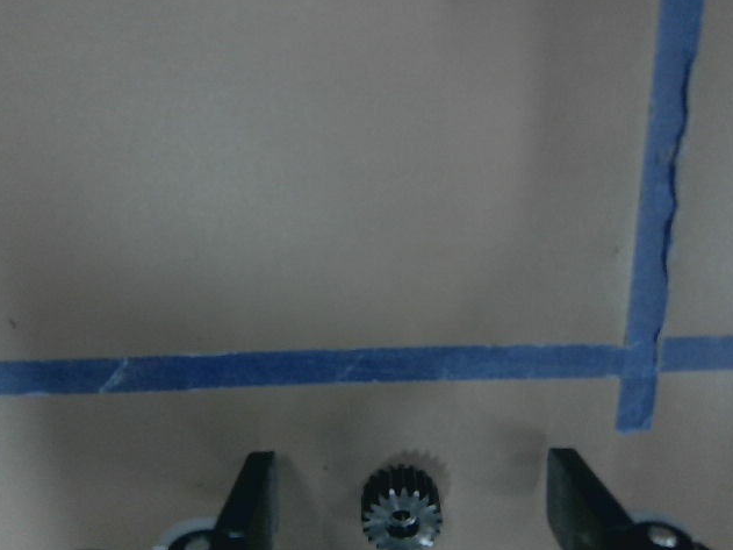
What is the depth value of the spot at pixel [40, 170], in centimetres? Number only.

13.0

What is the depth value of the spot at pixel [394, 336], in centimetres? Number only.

14.2

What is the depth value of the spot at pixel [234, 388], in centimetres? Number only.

14.5

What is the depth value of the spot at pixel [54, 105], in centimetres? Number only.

12.6

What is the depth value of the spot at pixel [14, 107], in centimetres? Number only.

12.6

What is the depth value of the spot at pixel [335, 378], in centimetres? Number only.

14.5

